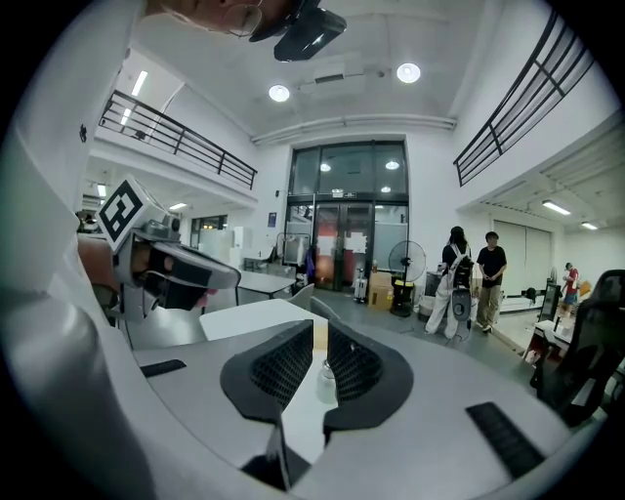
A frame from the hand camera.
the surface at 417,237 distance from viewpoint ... 9.9ft
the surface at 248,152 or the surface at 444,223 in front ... the surface at 444,223
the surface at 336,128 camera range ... 11.8ft
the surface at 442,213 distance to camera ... 9.3ft
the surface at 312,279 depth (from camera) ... 13.0ft
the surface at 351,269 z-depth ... 12.4ft
